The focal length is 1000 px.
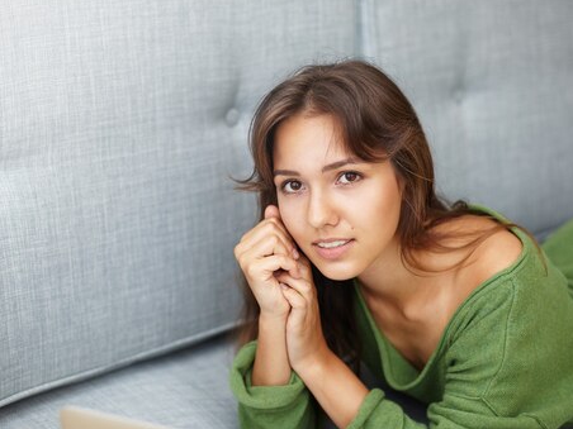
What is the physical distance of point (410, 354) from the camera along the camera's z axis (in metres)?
1.43

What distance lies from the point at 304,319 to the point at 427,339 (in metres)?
0.20

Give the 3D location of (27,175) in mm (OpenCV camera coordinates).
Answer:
(-338, -51, 1295)

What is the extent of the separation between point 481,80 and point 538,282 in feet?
1.98

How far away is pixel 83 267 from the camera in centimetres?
136

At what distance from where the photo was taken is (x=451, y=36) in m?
1.72

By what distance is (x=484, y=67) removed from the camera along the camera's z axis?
1772 mm

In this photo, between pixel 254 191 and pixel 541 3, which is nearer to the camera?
pixel 254 191

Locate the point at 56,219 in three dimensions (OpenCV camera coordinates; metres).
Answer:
(-0.31, 0.01, 1.32)

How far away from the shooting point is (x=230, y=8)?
1439mm

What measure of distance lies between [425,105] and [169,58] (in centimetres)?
50

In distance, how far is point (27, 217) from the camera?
1295 millimetres

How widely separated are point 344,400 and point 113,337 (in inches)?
14.0

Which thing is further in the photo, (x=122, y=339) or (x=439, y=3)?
(x=439, y=3)

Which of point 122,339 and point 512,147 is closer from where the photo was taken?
point 122,339

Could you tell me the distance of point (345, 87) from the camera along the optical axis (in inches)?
48.1

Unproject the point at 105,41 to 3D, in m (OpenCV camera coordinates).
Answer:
(-0.24, -0.23, 1.32)

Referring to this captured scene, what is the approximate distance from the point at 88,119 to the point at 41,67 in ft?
0.31

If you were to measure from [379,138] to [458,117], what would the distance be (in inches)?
22.0

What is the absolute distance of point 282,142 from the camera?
124cm

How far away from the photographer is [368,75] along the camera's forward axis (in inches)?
49.1
